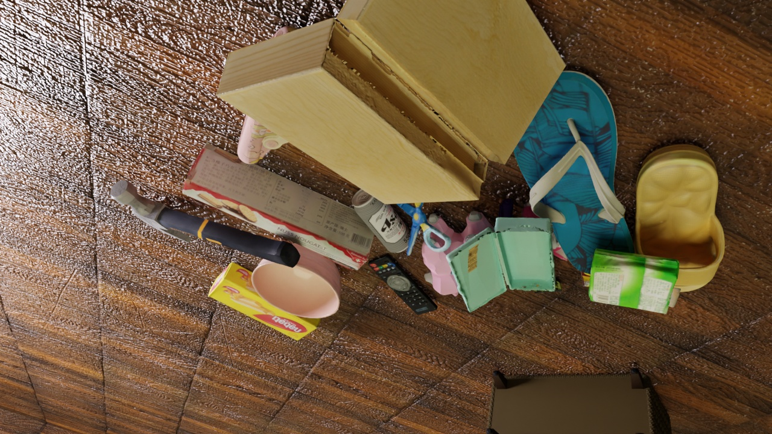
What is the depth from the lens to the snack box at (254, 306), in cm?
104.7
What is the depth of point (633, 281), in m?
0.662
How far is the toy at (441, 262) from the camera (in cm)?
80.3
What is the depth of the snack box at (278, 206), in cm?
79.4
